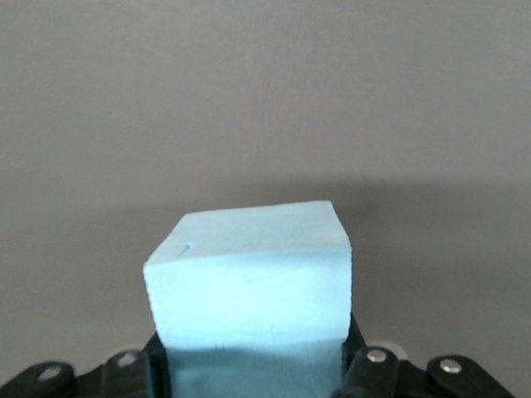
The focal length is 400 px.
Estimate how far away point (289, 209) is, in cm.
17.3
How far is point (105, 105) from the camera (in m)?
0.257
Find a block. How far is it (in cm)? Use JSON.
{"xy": [247, 284], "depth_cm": 12.1}
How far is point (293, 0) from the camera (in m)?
0.246
